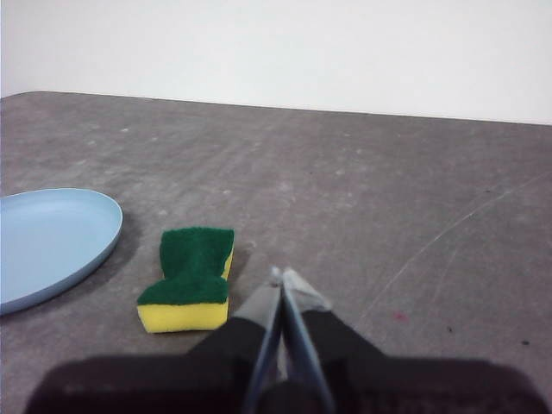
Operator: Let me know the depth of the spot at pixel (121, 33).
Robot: 83.6 cm
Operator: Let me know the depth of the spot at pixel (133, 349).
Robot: 29.5 cm
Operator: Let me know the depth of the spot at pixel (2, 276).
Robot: 36.0 cm
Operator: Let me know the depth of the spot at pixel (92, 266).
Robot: 35.0 cm
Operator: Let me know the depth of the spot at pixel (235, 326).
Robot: 9.1 cm
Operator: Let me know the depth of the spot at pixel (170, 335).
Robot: 30.5 cm
